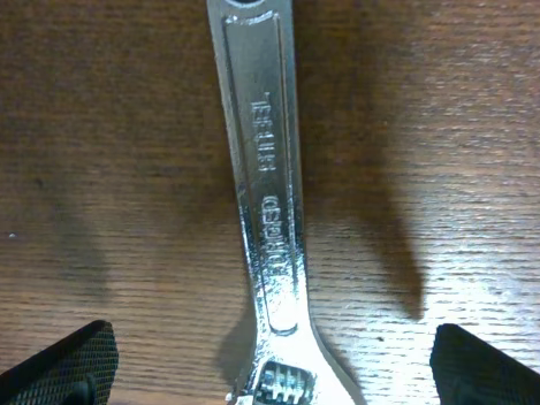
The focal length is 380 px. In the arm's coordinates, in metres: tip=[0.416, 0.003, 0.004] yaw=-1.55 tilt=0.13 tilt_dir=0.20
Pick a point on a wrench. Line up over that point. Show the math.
Wrench: pixel (293, 381)
Where the gripper would land: (273, 327)
Gap right in the picture ≈ 0.006 m
Gap up in the picture ≈ -0.016 m
Picture right, in the arm's axes = (cos(yaw), sin(yaw)) = (cos(-1.55), sin(-1.55)) = (0.021, -1.000)
Picture up, in the arm's axes = (-sin(yaw), cos(yaw)) = (1.000, 0.021)
Move = gap right × picture right + gap up × picture up = 0.006 × (0.021, -1.000) + (-0.016) × (1.000, 0.021) = (-0.016, -0.006) m
Target = tip + move = (0.416, 0.003) + (-0.016, -0.006) = (0.400, -0.003) m
Length of the move = √((-0.016)² + (-0.006)²) = 0.017 m
Lined up already (within 0.02 m)? 0.017 < 0.02, so yes
